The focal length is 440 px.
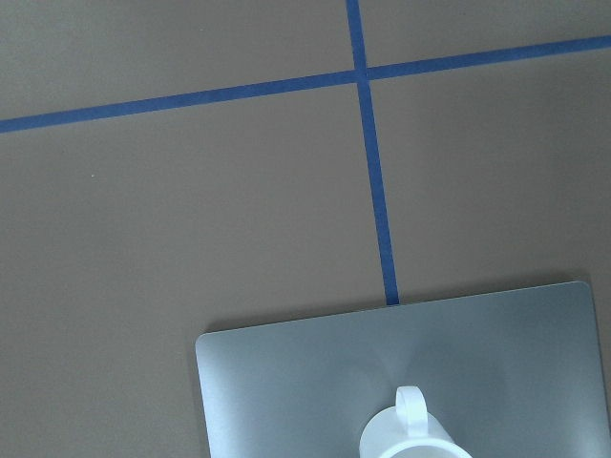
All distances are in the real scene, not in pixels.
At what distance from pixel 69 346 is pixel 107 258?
78 millimetres

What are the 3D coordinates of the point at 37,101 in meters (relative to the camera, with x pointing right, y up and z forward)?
(-0.214, 0.103, 0.353)

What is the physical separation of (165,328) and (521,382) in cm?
28.0

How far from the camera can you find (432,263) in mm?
349

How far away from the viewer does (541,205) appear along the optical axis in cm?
34.7

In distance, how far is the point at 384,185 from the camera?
349 mm

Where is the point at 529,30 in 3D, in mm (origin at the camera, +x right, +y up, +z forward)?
(175, 157, 345)

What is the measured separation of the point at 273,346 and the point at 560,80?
0.305 meters

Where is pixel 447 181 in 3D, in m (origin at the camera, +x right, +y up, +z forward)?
(0.111, 0.039, 0.348)

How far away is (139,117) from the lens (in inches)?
13.84

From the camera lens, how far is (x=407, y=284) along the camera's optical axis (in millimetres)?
350

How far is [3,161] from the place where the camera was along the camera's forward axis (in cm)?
35.4

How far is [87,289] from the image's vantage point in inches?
13.93

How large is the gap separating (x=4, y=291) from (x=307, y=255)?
246 millimetres

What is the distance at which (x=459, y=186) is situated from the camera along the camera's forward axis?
348 mm

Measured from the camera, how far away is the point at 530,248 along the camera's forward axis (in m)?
0.348

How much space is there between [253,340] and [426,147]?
20.2 centimetres

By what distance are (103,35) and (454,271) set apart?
0.335 meters
